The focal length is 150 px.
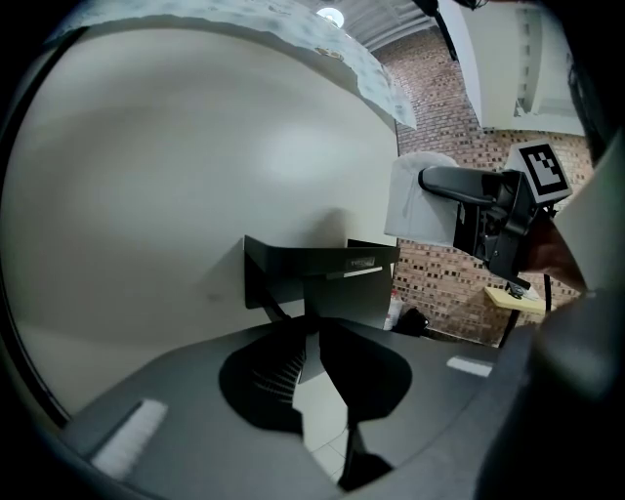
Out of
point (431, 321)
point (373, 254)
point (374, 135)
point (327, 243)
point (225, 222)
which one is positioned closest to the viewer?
point (373, 254)

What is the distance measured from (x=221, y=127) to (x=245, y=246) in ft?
0.496

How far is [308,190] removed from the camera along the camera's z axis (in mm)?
211

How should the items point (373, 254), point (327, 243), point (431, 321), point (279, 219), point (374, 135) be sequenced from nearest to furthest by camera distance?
point (373, 254), point (279, 219), point (327, 243), point (374, 135), point (431, 321)

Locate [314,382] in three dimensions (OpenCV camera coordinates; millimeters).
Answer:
(7, 310, 271)

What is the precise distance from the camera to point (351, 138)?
254mm

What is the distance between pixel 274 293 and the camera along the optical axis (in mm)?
189

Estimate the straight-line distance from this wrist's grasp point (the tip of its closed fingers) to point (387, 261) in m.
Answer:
0.090

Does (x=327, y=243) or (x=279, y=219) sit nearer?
(x=279, y=219)

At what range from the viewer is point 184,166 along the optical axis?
0.387 feet

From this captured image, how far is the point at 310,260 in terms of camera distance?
102 mm

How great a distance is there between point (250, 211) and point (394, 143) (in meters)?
0.468

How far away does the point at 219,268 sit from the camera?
154mm

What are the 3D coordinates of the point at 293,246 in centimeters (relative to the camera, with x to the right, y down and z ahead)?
(-2.6, -0.2, 20.7)

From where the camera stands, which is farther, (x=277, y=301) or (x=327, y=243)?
(x=327, y=243)

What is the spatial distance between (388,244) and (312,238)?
0.799 feet

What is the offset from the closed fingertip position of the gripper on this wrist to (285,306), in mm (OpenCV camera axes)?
(-46, 29, 91)

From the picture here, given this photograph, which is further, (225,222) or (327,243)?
(327,243)

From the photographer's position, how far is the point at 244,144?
0.152 m

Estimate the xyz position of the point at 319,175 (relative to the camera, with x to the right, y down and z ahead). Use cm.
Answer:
(1.2, -11.6, 22.0)

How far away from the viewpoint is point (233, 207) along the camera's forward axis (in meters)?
0.157

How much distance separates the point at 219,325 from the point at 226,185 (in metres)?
0.172

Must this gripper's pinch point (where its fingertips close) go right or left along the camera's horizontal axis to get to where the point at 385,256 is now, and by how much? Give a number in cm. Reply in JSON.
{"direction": "right", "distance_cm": 6.8}

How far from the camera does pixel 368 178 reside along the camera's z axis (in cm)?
29.3

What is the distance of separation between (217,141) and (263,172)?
2.70 inches

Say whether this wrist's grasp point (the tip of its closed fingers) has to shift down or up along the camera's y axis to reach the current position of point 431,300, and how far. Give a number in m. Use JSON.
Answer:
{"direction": "down", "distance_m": 0.569}
